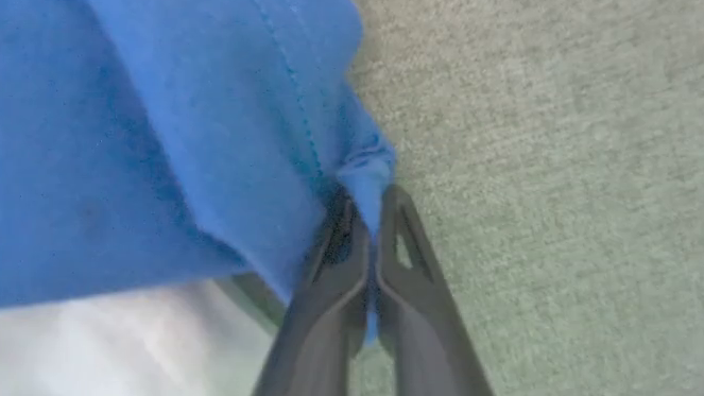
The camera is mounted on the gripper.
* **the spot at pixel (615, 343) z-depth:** 9.7 centimeters.
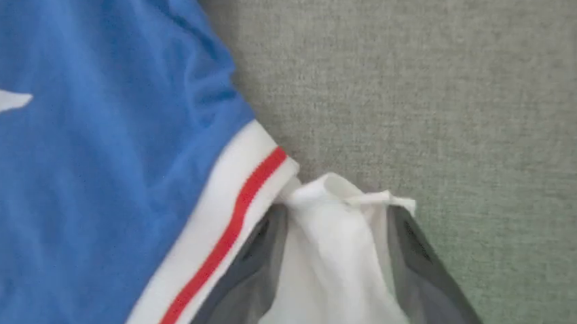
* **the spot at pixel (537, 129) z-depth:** 9.2 centimeters.
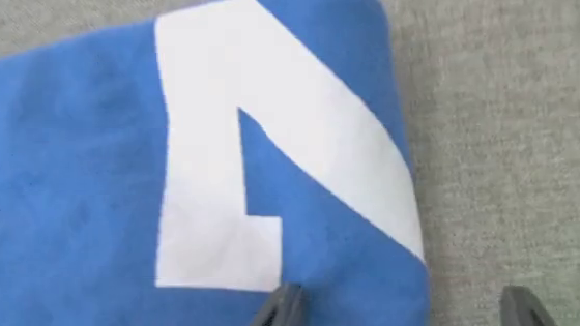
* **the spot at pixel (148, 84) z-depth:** 12.7 centimeters.
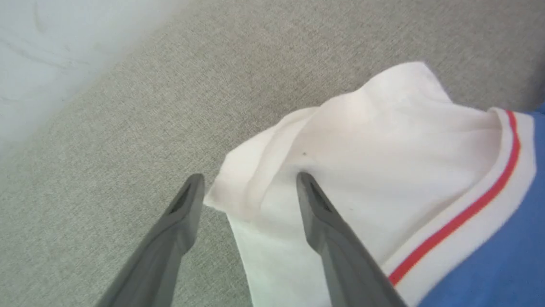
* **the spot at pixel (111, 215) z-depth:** 13.2 centimeters.
